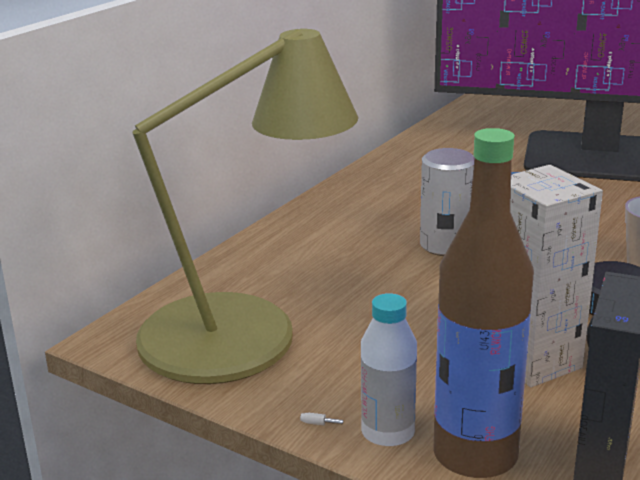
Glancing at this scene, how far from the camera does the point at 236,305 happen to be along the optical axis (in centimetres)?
108.4

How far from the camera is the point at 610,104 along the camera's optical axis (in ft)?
4.79

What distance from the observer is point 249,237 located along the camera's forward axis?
1.28 meters

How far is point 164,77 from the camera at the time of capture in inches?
45.32

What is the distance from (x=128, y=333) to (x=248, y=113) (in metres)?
0.38

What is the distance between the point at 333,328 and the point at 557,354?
24.5 centimetres

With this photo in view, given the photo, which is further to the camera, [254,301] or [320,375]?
[254,301]

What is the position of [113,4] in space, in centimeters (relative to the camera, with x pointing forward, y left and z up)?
(106.7, 22.6, 25.8)

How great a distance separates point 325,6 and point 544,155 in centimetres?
40.1

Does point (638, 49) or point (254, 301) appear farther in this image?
point (638, 49)

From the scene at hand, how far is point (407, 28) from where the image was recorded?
1623 mm

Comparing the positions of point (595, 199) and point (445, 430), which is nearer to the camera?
point (445, 430)

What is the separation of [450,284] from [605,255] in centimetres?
49.8

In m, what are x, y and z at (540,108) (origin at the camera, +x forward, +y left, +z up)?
(1.709, -0.387, 0.231)

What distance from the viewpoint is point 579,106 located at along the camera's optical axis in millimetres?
1714

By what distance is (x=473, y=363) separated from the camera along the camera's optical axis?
0.79m

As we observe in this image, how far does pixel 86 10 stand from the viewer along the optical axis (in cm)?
104.5
